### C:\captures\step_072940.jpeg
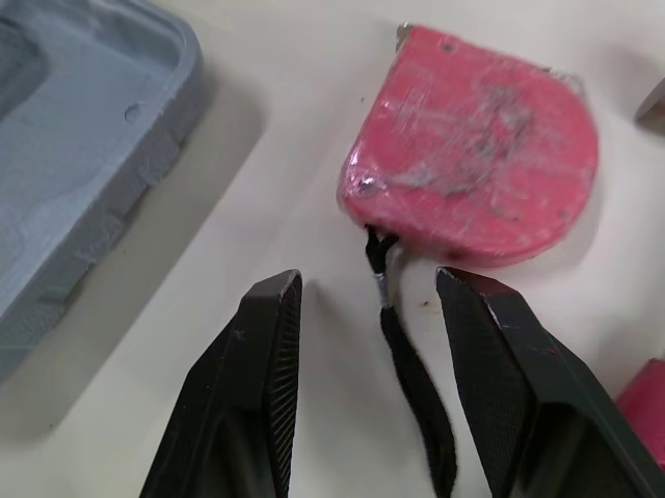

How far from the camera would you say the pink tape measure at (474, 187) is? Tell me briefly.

The camera is 3.9 in from the pink tape measure at (474, 187).

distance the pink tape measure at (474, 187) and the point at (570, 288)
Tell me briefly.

Somewhere around 1.5 in.

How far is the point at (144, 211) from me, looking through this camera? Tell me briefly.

Around 4.6 in.

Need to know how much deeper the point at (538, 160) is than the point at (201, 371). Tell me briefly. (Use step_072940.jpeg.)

Close to 1.3 in.

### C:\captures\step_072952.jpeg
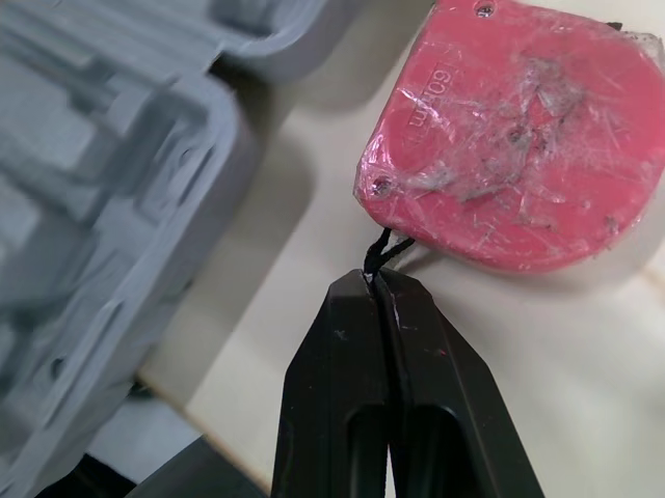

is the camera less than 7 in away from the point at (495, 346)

yep

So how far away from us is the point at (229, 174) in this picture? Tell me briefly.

3.8 in or so.

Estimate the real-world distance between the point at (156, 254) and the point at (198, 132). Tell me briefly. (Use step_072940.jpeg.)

Close to 1.5 in.

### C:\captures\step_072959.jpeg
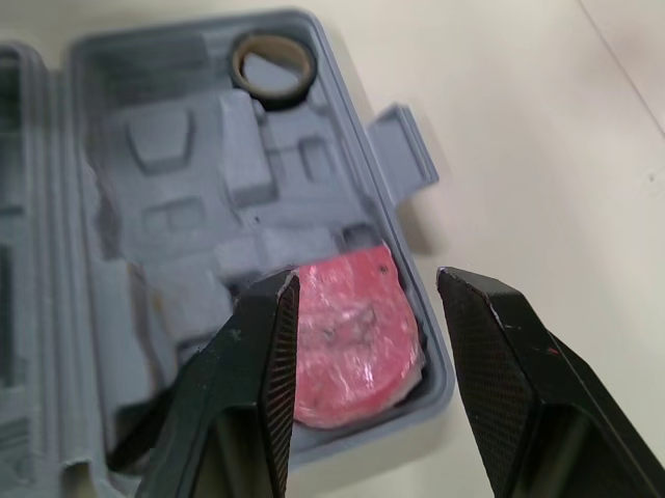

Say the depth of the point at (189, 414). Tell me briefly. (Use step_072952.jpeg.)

About 4.4 in.

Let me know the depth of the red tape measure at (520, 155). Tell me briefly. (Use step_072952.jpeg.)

It's about 3.3 in away.

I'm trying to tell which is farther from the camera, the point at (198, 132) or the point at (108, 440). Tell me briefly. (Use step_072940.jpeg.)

The point at (198, 132), I'd say.

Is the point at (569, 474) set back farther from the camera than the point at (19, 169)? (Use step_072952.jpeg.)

nope

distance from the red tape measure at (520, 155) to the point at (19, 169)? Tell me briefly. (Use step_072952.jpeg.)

About 5.1 in, straight-line.

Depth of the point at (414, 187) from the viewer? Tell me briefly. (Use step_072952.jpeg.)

Depth: 3.4 in.

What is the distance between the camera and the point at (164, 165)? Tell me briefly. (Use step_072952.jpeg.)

About 4.6 in.

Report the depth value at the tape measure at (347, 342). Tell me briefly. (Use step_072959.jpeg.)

5.6 in or so.

